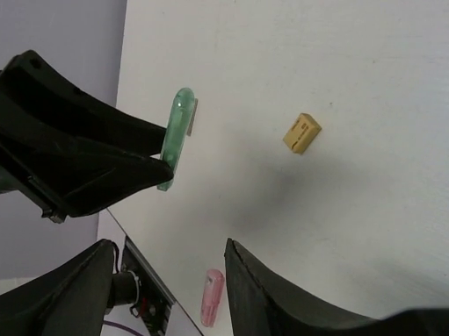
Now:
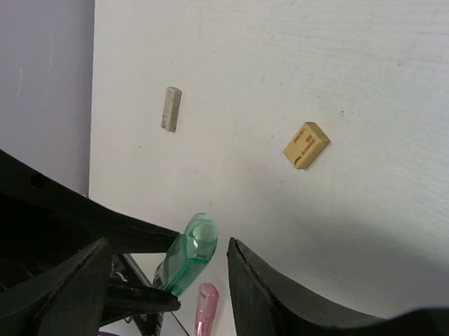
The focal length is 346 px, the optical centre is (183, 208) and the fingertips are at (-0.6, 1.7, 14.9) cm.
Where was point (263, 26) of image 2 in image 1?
[268, 40]
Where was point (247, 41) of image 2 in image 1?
[255, 52]
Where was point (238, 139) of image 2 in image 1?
[245, 135]
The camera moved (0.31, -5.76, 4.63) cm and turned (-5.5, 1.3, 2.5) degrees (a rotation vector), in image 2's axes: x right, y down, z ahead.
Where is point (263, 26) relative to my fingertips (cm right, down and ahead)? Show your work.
In image 1: (268, 40)
Lens distortion: small
Without the rotation = (268, 40) rotated by (5.5, -1.3, -2.5) degrees = (256, -6)
Disparity in y = -6 - 26 = -32 px
Pixels from centre = -6 - 208 = -214 px
Depth = (focal length * move down - pixels from centre * move ahead) / disparity = (346 * (-5.76) - (-214) * 4.63) / (-32) = (-1992.96 - (-990.82)) / (-32) = -1002.14 / (-32) = 31.3 cm
Right of the camera: about 7.2 cm
Down from the camera: about -16.7 cm
Offset = (right, down, depth) - fingertips = (7.2, -16.7, 31.3) - (-0.6, 1.7, 14.9) = (7.8, -18.4, 16.4) cm
Between the fingers? no
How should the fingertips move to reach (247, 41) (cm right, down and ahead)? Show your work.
In image 1: (255, 52)
Lens distortion: small
Without the rotation = (255, 52) rotated by (5.5, -1.3, -2.5) degrees = (242, 8)
Disparity in y = 8 - 41 = -33 px
Pixels from centre = 8 - 208 = -200 px
Depth = (focal length * move down - pixels from centre * move ahead) / disparity = (346 * (-5.76) - (-200) * 4.63) / (-33) = (-1992.96 - (-926)) / (-33) = -1066.96 / (-33) = 32.3 cm
Right of the camera: about 6.0 cm
Down from the camera: about -15.8 cm
Offset = (right, down, depth) - fingertips = (6.0, -15.8, 32.3) - (-0.6, 1.7, 14.9) = (6.6, -17.5, 17.4) cm
Between the fingers? no
